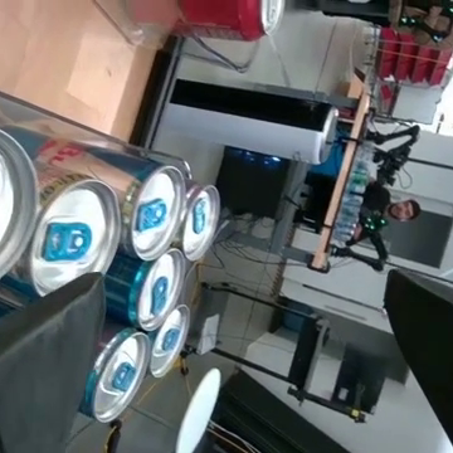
side shift to align with the blue can seen at 144,282	left 4.4cm
fingertip approach distance the red can seen at 224,19	25.3cm
the blue can seen at 144,282 forward offset from fingertips along the gripper's pointing direction	10.7cm
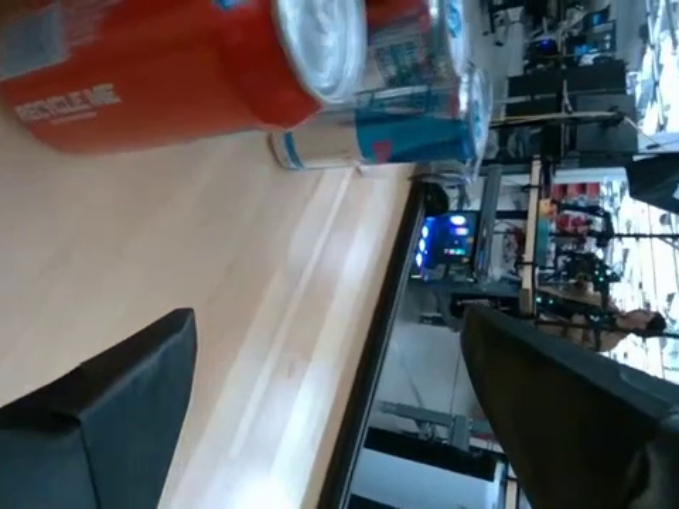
side shift to align with the red can seen at 129,75	left 5.6cm
fingertip approach distance the red can seen at 129,75	4.8cm
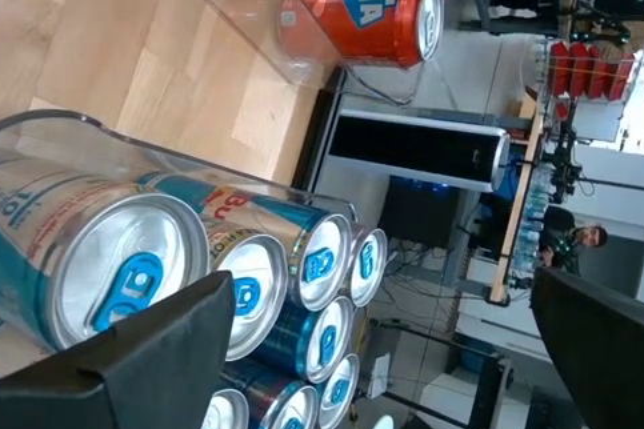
side shift to align with the blue can seen at 303,349	left 3.1cm
fingertip approach distance the red can seen at 379,13	24.0cm
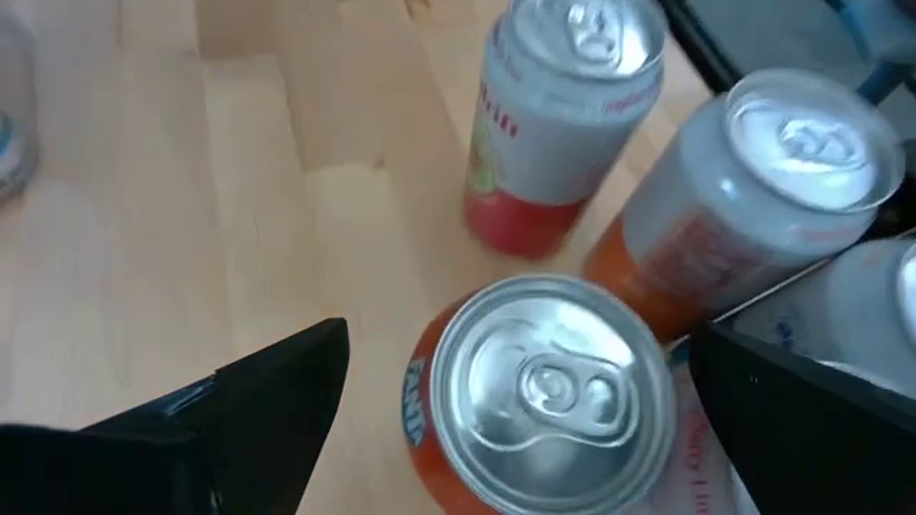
side shift to align with the red-and-white Spindrift can seen at 570,80	right 2.4cm
fingertip approach distance the red-and-white Spindrift can seen at 570,80	6.3cm
